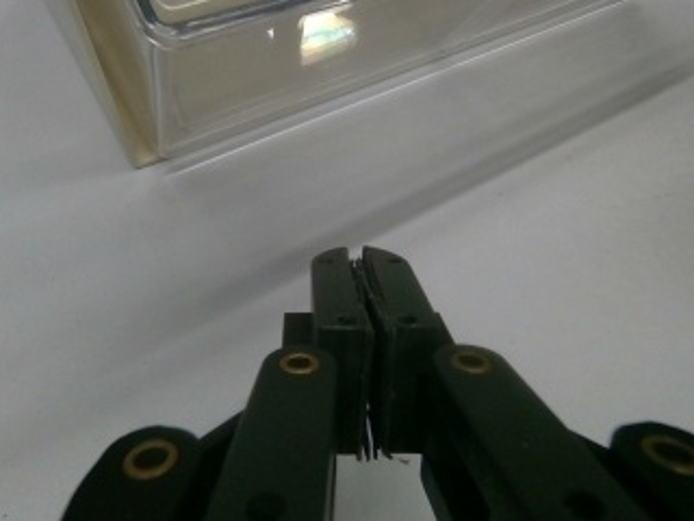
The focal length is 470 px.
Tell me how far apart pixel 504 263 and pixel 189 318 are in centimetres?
10.3

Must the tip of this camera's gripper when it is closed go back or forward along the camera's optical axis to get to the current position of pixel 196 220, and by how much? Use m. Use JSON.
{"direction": "forward", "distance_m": 0.038}

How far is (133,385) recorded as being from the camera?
0.124 metres

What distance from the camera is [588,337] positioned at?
0.152 meters

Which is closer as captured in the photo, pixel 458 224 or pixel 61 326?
pixel 61 326

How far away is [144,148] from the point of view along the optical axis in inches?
6.19

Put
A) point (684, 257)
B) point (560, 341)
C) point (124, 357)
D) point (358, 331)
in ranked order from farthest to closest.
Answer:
point (684, 257) > point (560, 341) > point (124, 357) > point (358, 331)

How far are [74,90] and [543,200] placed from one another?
0.181 m

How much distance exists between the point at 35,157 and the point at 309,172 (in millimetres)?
96

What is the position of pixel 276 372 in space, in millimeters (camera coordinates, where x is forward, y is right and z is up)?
(68, -10, -16)

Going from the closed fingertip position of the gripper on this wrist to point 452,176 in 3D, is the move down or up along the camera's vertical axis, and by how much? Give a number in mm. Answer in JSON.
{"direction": "up", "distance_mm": 38}

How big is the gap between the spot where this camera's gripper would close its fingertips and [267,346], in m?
0.035

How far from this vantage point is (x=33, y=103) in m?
0.166

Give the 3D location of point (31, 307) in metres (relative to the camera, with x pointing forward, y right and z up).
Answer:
(0.129, -0.092, -0.014)

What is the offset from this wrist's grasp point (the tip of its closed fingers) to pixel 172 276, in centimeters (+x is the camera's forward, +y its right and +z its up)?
(2.7, -5.3, 0.3)

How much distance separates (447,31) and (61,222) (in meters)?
0.170

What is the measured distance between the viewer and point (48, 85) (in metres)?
0.171

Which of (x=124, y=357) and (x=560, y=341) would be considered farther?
(x=560, y=341)

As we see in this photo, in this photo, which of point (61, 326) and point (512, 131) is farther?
point (512, 131)

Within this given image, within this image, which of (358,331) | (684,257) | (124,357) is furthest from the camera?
(684,257)

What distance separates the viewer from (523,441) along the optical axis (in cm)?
5.6

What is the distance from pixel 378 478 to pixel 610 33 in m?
0.234

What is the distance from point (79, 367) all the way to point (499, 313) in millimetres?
125

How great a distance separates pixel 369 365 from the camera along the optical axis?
7.9cm

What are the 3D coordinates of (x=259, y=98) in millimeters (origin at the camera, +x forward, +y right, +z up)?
(170, -32, 59)

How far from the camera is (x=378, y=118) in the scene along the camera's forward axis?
18.7cm

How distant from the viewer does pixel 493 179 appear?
0.588 feet
